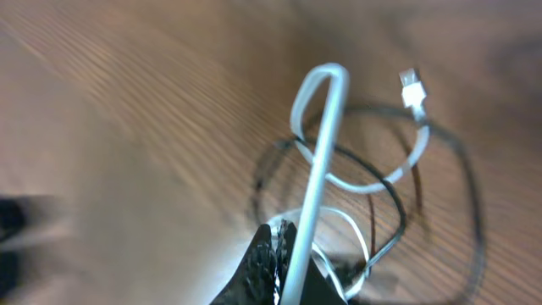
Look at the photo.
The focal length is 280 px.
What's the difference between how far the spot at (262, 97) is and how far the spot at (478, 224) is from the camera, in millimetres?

It's 86 mm farther away.

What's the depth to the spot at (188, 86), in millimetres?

330 mm, roughly.

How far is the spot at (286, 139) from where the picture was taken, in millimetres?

About 269 mm from the camera.

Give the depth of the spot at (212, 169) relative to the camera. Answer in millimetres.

Close to 302 mm.

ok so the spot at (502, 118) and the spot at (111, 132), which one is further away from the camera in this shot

The spot at (111, 132) is the farther one.

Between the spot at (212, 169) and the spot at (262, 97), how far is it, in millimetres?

I'd say 96 mm.

